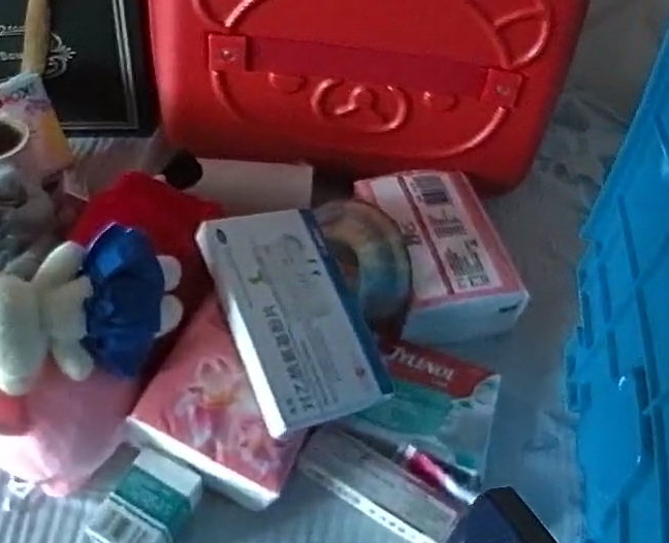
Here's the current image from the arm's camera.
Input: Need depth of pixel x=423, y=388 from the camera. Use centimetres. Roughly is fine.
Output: Around 39 centimetres.
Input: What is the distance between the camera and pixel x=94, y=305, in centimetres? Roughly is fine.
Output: The depth is 29 centimetres.
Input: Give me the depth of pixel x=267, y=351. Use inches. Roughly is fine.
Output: That's 13 inches.
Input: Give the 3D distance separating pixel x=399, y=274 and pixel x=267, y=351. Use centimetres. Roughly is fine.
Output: It's about 10 centimetres.
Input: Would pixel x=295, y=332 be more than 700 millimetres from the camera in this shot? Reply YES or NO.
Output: NO
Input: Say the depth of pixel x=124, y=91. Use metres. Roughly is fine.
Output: Approximately 0.48 metres.
